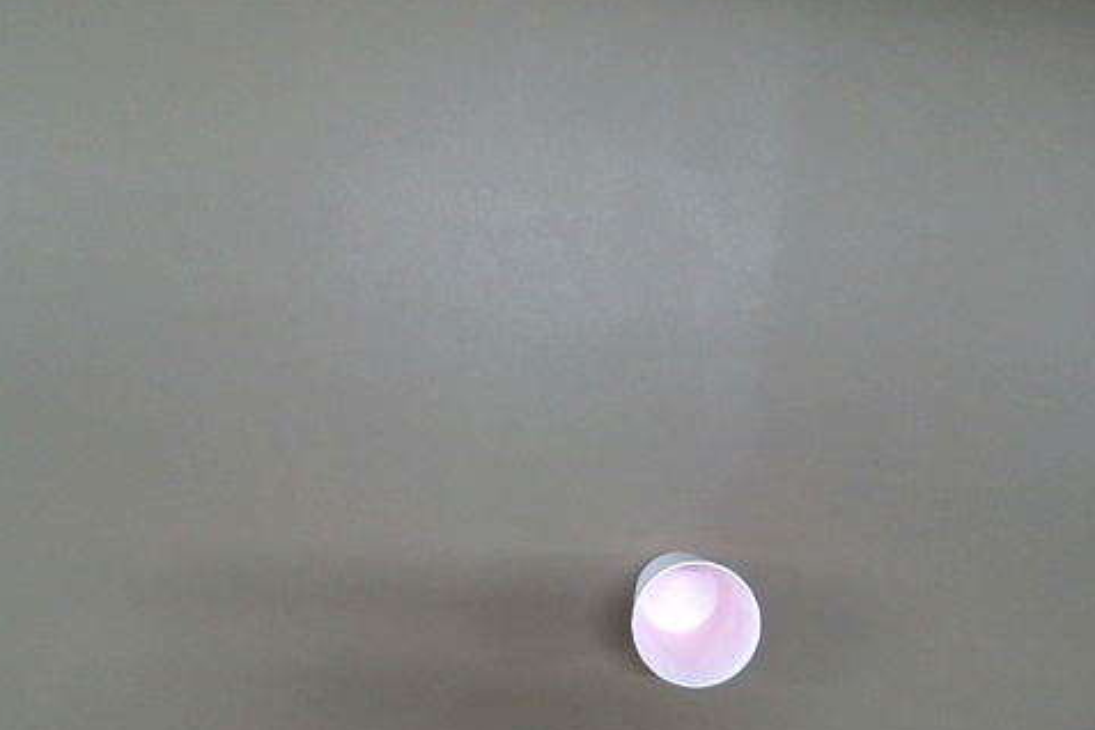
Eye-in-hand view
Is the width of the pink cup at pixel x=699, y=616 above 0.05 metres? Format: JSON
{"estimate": true}
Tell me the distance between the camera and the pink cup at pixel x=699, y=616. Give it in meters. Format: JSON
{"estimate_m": 0.609}
